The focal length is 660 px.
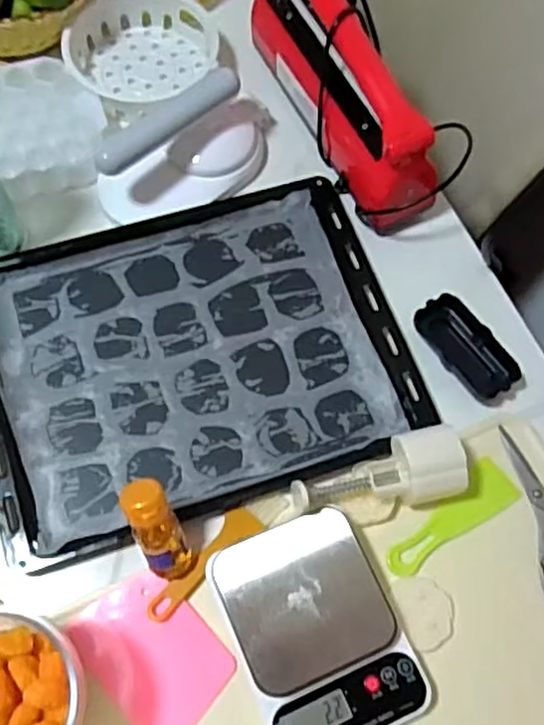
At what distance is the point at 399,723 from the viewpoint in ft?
1.636

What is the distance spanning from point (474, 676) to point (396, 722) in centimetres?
8.1

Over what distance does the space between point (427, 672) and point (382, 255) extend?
1.309 feet

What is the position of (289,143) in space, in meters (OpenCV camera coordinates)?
(0.019, -0.239, 0.752)

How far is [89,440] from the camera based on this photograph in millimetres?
602

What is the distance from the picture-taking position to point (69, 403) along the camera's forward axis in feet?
2.019

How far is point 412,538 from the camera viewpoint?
1.865 feet

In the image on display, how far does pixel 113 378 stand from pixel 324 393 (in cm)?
20.0

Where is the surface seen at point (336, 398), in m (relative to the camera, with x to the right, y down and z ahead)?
(0.061, 0.034, 0.627)

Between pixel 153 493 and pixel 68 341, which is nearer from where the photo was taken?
pixel 153 493

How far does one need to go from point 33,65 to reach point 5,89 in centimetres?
4.6

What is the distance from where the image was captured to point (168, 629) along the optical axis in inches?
21.06

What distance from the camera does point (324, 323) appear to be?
0.658 m

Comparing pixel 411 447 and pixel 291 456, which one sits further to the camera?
pixel 291 456

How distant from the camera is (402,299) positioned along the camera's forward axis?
0.664m

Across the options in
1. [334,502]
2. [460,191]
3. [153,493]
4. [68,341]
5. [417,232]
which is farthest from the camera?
[460,191]

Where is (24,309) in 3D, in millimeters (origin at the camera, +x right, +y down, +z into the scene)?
(-242, -51, 655)

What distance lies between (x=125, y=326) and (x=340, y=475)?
254 millimetres

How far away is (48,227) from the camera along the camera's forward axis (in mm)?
707

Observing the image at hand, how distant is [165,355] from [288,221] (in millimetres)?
193

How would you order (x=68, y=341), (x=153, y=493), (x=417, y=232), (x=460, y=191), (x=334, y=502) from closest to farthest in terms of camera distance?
(x=153, y=493) → (x=334, y=502) → (x=68, y=341) → (x=417, y=232) → (x=460, y=191)

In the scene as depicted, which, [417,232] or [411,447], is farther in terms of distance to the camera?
[417,232]

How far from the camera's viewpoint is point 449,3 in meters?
0.851
